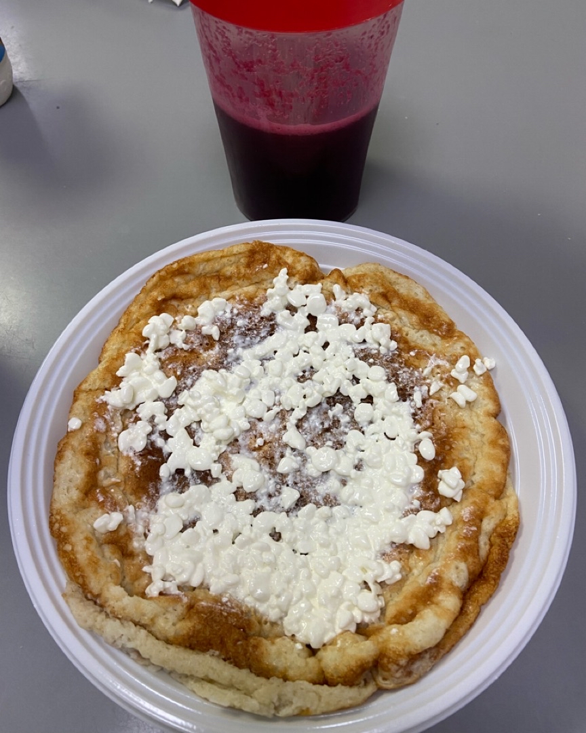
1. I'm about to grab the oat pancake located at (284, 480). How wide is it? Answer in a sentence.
Width-wise, the oat pancake located at (284, 480) comes in at 20.5 cm.
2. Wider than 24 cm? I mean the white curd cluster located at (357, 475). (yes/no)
No
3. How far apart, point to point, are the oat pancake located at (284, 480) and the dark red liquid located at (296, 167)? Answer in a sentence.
In the real scene, the oat pancake located at (284, 480) and the dark red liquid located at (296, 167) are separated by 15.3 cm, point to point.
